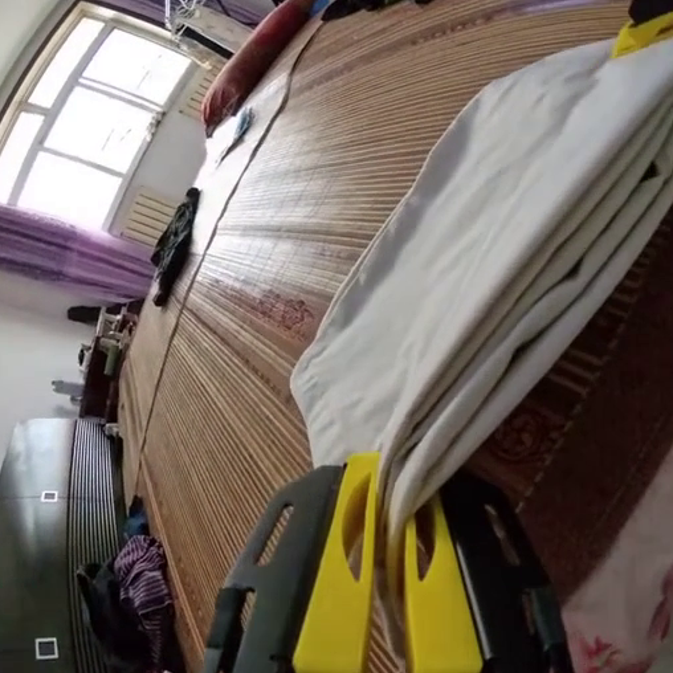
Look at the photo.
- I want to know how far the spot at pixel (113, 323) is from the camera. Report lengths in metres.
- Around 2.68m.
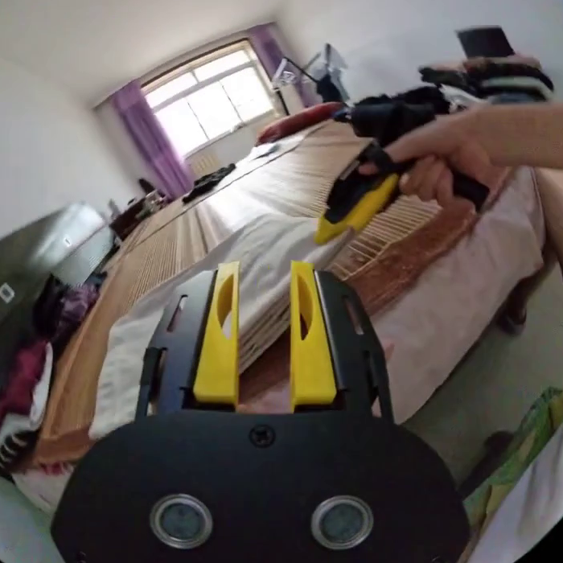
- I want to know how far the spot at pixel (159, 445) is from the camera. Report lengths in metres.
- Around 0.04m.
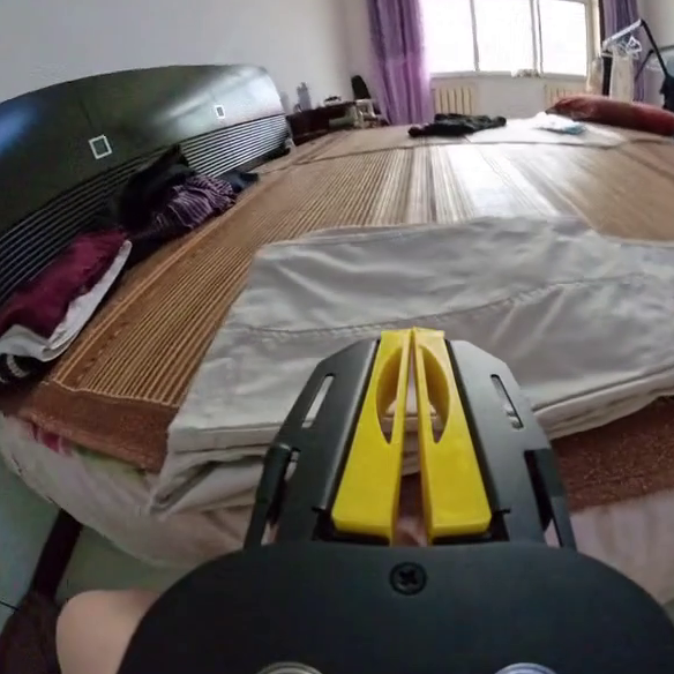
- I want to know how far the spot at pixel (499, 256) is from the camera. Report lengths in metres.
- Around 0.33m.
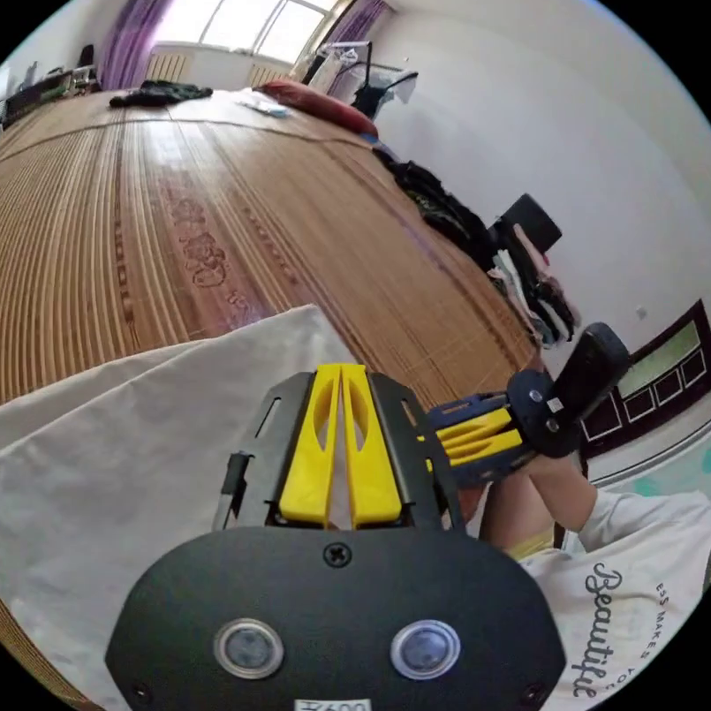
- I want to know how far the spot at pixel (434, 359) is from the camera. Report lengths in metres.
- Around 0.43m.
